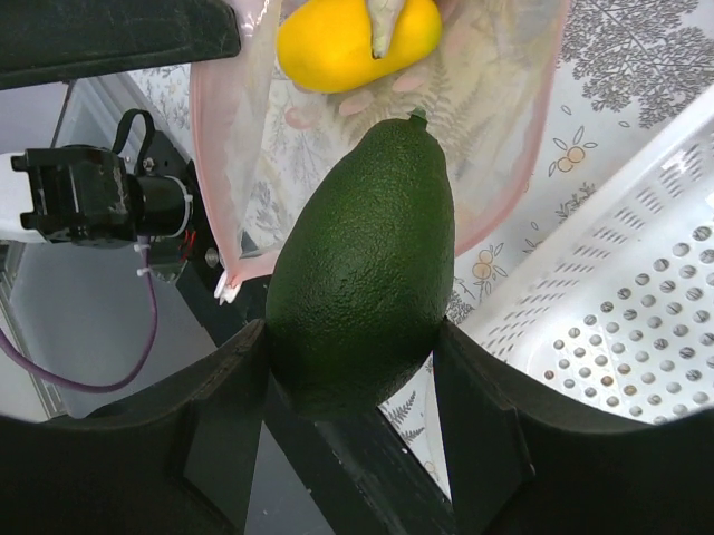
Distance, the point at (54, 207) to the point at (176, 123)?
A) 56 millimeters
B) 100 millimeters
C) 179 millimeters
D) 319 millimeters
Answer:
C)
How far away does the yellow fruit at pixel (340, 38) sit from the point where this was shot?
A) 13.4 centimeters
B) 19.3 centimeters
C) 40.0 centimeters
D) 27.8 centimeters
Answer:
D)
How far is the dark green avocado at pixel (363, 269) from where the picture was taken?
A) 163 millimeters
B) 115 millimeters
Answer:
B)
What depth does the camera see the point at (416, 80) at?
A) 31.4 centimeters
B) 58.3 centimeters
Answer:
A)
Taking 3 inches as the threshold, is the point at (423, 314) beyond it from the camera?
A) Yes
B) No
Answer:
A)
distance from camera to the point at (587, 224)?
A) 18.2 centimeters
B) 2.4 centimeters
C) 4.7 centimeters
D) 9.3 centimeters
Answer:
A)
